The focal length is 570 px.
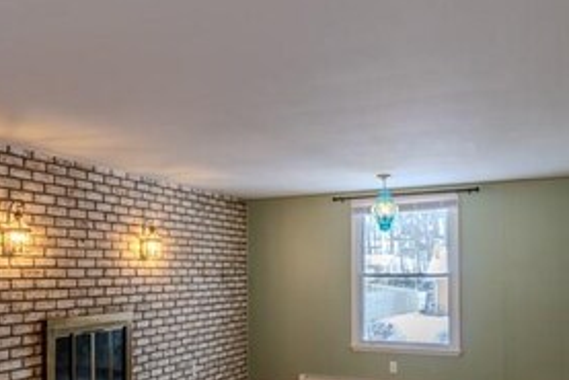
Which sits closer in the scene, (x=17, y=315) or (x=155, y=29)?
(x=155, y=29)

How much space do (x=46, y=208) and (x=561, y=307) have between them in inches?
191

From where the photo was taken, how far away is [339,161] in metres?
4.77

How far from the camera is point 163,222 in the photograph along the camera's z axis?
5620mm

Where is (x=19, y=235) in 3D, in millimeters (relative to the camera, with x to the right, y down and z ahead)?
(-1912, 332, 3959)

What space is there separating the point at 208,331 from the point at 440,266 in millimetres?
2643

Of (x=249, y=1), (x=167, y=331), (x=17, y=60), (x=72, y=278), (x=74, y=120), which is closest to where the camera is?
(x=249, y=1)

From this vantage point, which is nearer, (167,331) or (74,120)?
(74,120)

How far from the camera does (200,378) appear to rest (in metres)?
5.95

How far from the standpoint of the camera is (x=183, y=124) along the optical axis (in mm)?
3523

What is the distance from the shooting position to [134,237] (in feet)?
17.0

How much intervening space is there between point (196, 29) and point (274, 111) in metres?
1.14

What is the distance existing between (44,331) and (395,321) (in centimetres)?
389

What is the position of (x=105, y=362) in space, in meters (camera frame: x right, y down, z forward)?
(-1.54, 1.48, 4.64)

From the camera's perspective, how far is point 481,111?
3.44 m

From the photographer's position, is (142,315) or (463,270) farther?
(463,270)

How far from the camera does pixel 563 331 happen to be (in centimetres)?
563

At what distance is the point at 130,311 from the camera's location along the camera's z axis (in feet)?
16.4

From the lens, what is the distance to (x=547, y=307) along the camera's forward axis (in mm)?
5726

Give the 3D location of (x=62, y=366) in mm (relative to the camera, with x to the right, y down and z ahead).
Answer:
(-1738, 1382, 4192)

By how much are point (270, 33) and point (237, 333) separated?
16.7 feet

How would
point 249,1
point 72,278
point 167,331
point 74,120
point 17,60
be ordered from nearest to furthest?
1. point 249,1
2. point 17,60
3. point 74,120
4. point 72,278
5. point 167,331

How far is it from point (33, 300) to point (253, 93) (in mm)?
2407
